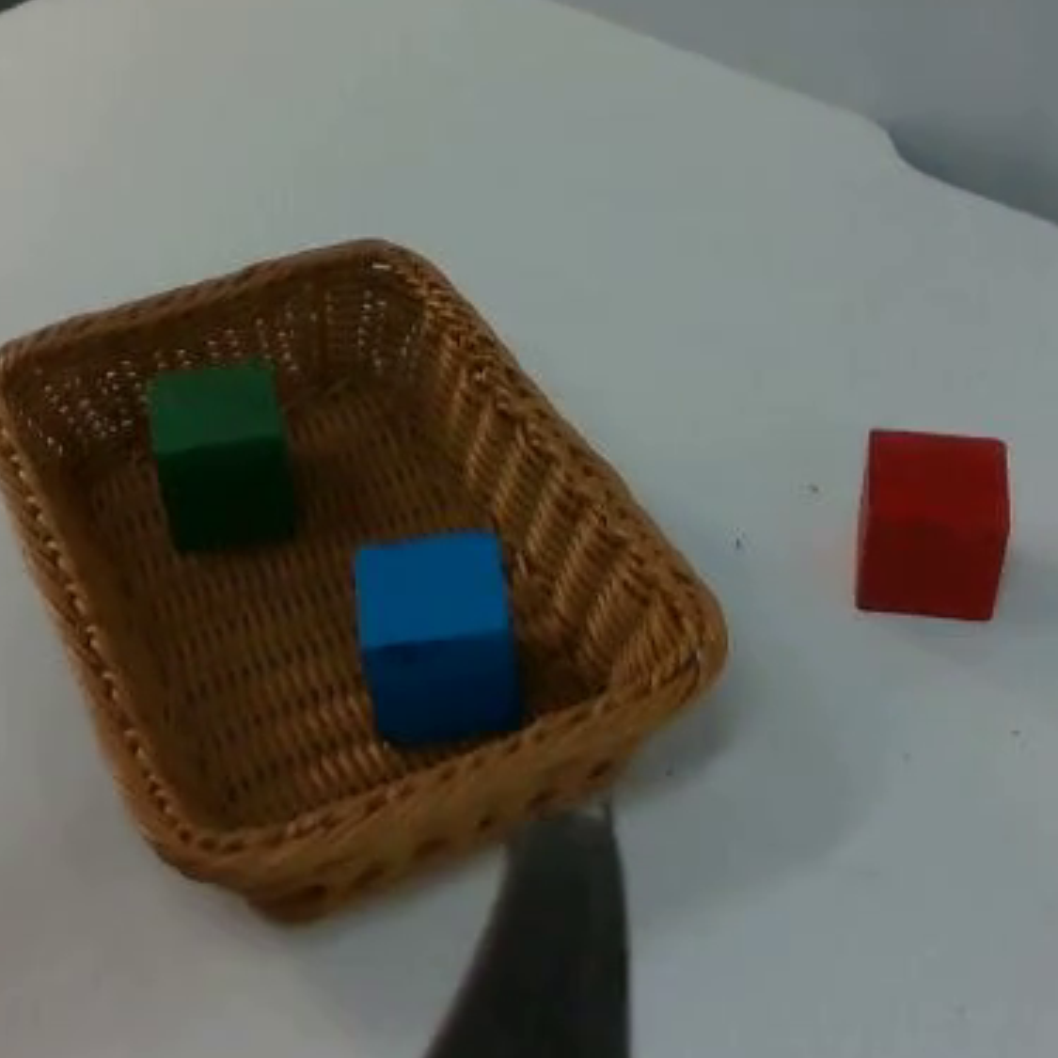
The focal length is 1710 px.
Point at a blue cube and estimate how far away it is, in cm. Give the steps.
Position in the image: (438, 655)
Edge pixels: (421, 541), (451, 736)
Span in the image = sqrt((451 - 421)**2 + (736 - 541)**2) = 197 px
Physical span ~ 6.7 cm
Depth = focal length * physical span / span in the image = 1710 * 6.7 / 197 = 58.2 cm
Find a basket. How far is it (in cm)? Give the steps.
Position in the image: (213, 661)
Edge pixels: (74, 668), (586, 446)
Span in the image = sqrt((586 - 74)**2 + (668 - 446)**2) = 558 px
Physical span ~ 19.4 cm
Depth = focal length * physical span / span in the image = 1710 * 19.4 / 558 = 59.5 cm
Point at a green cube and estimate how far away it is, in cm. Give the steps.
Position in the image: (213, 416)
Edge pixels: (208, 370), (234, 546)
Span in the image = sqrt((234 - 208)**2 + (546 - 370)**2) = 178 px
Physical span ~ 6.9 cm
Depth = focal length * physical span / span in the image = 1710 * 6.9 / 178 = 66.3 cm
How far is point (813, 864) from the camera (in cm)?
55.6
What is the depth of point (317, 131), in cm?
92.6
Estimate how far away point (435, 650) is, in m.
0.557
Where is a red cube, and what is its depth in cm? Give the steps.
Position in the image: (935, 526)
Edge pixels: (927, 613), (941, 436)
Span in the image = sqrt((941 - 927)**2 + (613 - 436)**2) = 178 px
Physical span ~ 6.5 cm
Depth = focal length * physical span / span in the image = 1710 * 6.5 / 178 = 62.4 cm
